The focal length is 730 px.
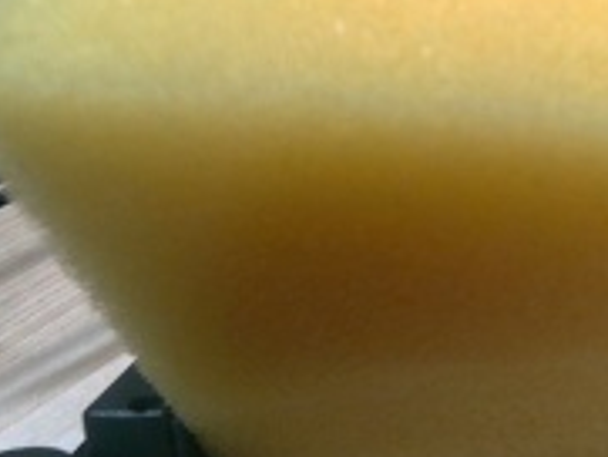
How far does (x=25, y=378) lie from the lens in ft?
0.606

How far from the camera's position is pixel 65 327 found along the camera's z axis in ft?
0.630

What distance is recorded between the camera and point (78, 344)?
0.188m

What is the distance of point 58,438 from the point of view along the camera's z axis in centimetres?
17.4

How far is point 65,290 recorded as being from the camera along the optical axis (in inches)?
7.81

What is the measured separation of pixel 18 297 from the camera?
199mm
